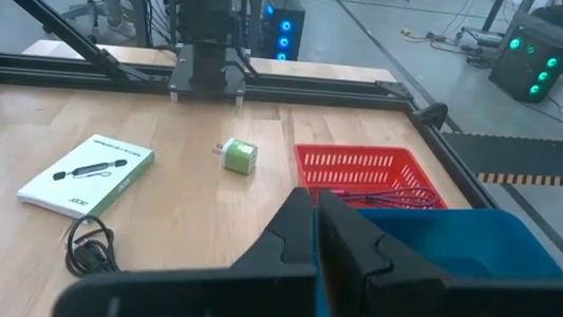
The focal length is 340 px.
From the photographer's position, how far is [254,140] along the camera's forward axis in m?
0.51

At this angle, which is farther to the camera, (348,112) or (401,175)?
(348,112)

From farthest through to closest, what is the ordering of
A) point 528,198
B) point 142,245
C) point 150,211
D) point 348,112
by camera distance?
point 528,198 > point 348,112 > point 150,211 > point 142,245

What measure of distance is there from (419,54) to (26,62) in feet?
12.45

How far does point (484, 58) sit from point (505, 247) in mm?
3901

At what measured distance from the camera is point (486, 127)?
2.56 meters

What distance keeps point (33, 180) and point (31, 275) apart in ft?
0.38

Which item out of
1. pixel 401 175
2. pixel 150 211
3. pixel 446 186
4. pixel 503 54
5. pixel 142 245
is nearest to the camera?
pixel 142 245

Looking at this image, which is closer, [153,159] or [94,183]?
[94,183]

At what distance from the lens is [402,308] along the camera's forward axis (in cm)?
4.8

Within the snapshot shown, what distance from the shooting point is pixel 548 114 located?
2.89m

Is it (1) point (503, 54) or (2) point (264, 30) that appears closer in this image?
(2) point (264, 30)

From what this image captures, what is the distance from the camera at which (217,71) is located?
1.872ft

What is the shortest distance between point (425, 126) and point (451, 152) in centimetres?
8.0

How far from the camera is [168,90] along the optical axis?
57.7cm

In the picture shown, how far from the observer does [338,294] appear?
0.253 ft

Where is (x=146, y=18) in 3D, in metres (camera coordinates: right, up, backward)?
(-0.708, 0.733, -1.792)

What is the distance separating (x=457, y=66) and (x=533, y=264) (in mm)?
3801

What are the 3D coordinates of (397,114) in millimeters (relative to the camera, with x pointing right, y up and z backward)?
(213, 81, -625)

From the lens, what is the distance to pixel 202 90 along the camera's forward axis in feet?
1.85

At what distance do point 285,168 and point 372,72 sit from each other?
0.42m

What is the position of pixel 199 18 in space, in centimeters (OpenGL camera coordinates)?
(-12.1, 20.6, -50.3)

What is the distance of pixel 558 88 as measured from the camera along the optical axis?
3.04 metres
